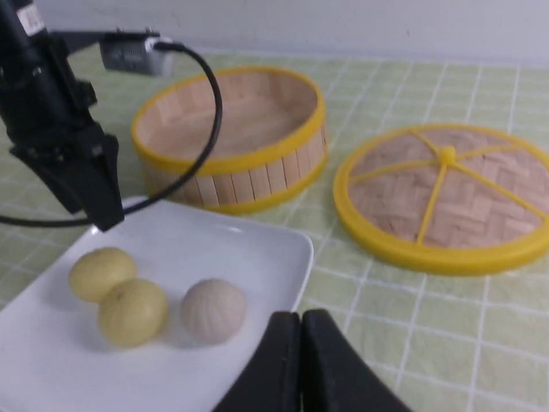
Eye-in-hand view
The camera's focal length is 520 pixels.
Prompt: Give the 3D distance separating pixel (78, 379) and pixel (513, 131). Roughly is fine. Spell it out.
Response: five hundred thirty-six millimetres

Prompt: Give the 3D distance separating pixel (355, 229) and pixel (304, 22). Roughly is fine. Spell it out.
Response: four hundred eighty-one millimetres

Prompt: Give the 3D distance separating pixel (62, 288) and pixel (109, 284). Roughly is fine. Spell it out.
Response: seventy-three millimetres

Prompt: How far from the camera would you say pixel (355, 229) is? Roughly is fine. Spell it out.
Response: four hundred ninety millimetres

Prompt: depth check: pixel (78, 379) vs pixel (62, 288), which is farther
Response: pixel (62, 288)

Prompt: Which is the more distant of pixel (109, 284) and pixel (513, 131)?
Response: pixel (513, 131)

